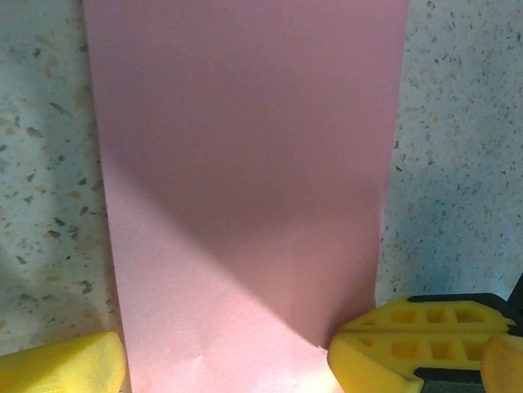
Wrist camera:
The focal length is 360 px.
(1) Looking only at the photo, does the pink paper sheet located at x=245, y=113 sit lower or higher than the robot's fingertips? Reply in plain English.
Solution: The pink paper sheet located at x=245, y=113 is higher in the photo.
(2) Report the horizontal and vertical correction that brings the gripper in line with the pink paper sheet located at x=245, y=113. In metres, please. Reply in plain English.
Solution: I'd say 0.017m left and 0.053m up.
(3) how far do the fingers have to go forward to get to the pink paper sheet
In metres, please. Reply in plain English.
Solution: Approximately 0.043m.
